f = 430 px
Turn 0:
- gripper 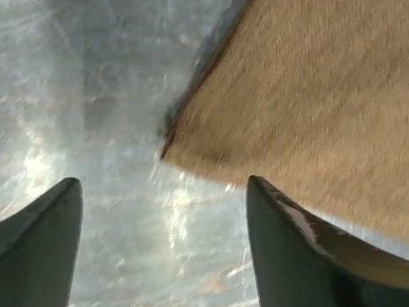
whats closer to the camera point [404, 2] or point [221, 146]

Point [404, 2]

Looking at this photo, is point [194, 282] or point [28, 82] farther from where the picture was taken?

Point [194, 282]

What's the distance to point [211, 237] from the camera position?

Around 202 mm

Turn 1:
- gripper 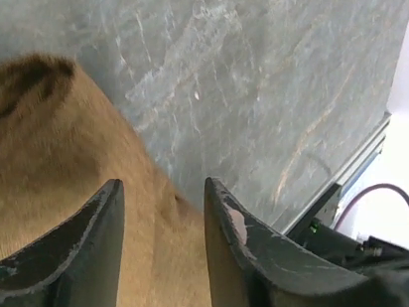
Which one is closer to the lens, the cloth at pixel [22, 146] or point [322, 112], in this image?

The cloth at pixel [22, 146]

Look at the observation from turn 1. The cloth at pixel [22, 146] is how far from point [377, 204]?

Around 782 mm

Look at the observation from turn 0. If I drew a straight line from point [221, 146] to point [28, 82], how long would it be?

Around 72 mm

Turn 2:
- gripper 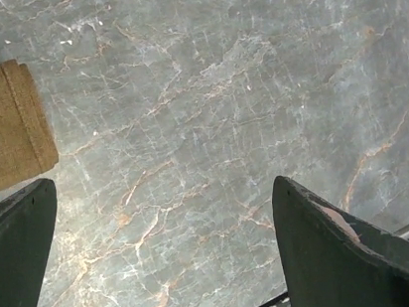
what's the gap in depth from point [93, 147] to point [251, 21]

Around 91 mm

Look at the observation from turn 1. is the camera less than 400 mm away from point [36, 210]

Yes

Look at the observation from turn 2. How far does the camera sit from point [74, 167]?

Around 335 mm

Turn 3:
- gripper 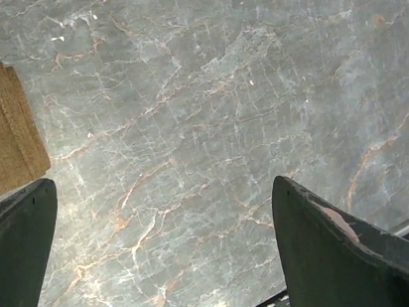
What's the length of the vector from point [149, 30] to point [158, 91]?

Around 51 mm

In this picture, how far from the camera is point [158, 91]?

Around 356 mm

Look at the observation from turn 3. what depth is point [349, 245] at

Around 90 mm

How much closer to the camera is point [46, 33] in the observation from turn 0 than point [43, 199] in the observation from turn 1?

24 mm

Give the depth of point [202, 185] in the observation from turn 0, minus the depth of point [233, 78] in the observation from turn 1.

-108 mm

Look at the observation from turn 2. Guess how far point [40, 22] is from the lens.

Around 312 mm

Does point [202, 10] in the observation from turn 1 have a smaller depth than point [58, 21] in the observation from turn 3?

Yes

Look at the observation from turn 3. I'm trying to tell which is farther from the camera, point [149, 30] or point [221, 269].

Point [221, 269]

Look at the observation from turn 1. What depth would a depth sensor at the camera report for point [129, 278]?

Around 200 mm

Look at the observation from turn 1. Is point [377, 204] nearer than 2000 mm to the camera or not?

Yes

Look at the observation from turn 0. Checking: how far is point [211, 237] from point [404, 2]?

Around 123 mm

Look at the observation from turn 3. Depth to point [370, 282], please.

Around 81 mm

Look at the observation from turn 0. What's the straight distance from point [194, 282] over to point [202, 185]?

Around 73 mm

